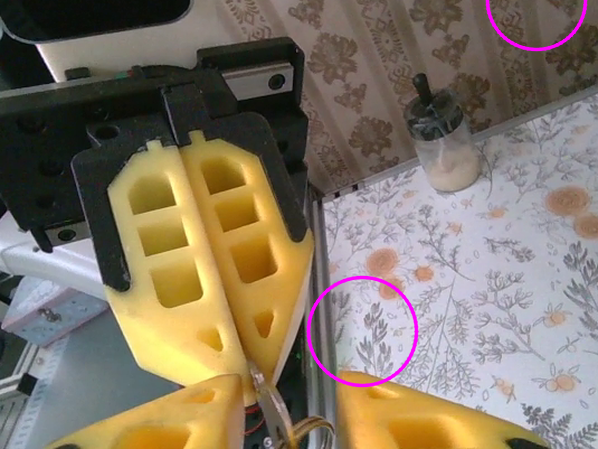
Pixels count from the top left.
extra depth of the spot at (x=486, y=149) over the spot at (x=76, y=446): 50 cm
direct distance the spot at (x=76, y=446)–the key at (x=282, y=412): 4 cm
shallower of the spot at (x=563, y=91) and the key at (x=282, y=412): The key at (x=282, y=412)
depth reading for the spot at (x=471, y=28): 56 cm
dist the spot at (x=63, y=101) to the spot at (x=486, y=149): 55 cm
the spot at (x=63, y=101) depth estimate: 11 cm
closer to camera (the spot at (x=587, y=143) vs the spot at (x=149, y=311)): The spot at (x=149, y=311)
